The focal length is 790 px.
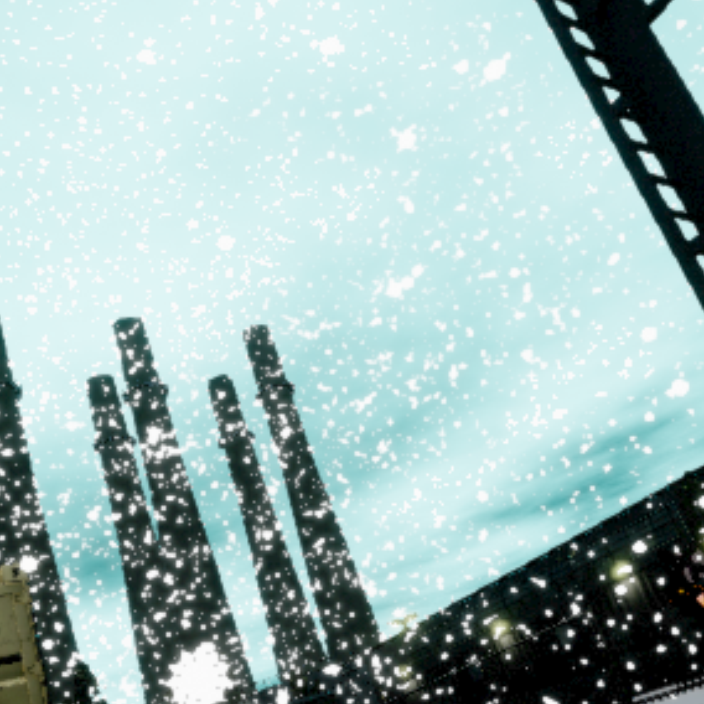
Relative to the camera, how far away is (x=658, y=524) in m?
34.5

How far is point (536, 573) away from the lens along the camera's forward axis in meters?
39.9

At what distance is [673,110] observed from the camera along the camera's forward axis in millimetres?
8464

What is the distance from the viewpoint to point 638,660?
34754 millimetres

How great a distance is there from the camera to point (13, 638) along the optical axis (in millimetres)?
7210

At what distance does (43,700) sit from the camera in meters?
7.00

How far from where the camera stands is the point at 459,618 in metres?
44.5
